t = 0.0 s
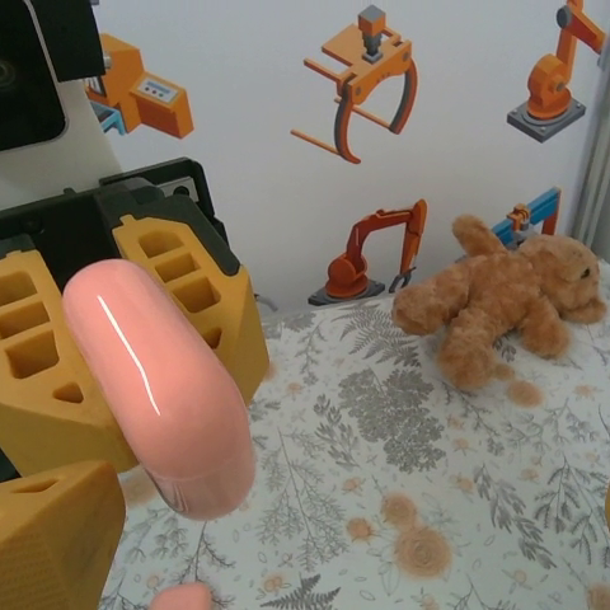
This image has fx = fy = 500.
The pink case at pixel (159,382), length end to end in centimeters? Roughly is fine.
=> 6
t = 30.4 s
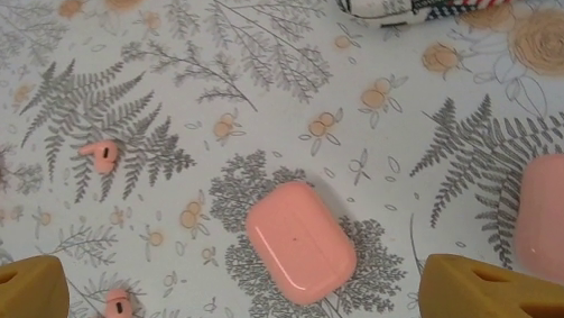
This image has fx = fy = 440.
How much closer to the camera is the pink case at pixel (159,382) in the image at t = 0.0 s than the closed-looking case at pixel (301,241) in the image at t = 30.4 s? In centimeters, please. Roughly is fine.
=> 14
